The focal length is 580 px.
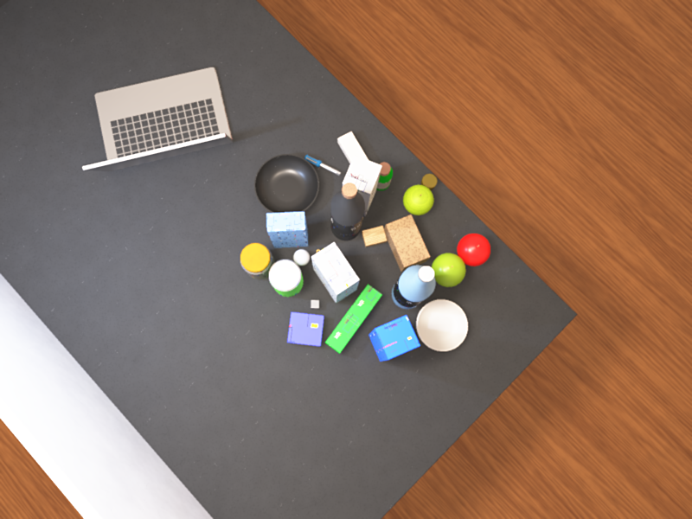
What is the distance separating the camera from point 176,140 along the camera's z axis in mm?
1481

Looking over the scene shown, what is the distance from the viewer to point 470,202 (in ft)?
7.195

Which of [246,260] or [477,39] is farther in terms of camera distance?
[477,39]

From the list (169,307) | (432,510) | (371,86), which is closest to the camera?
(169,307)

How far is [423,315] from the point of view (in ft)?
4.629

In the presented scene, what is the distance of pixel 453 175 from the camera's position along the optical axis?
7.258 feet

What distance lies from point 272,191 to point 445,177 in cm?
94.3

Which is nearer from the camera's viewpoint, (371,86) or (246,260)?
(246,260)

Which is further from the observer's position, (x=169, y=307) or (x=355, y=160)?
(x=169, y=307)

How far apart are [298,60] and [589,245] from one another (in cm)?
130.4

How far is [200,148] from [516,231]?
1.259m

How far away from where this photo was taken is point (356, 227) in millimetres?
1345

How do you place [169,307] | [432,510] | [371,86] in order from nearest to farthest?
1. [169,307]
2. [432,510]
3. [371,86]

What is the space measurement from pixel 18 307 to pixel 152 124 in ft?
1.795

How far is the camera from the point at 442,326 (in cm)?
141.6

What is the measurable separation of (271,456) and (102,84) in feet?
3.415

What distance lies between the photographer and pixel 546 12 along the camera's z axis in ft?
7.723

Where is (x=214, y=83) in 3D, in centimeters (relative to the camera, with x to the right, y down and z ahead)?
(-34.4, -45.9, 151.3)

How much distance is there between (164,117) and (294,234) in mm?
496

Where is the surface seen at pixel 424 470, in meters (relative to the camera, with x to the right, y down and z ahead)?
(0.183, 0.492, 1.355)

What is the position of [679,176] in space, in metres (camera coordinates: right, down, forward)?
(1.285, -0.322, 2.235)

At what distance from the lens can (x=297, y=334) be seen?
4.532ft

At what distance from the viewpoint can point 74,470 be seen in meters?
0.970
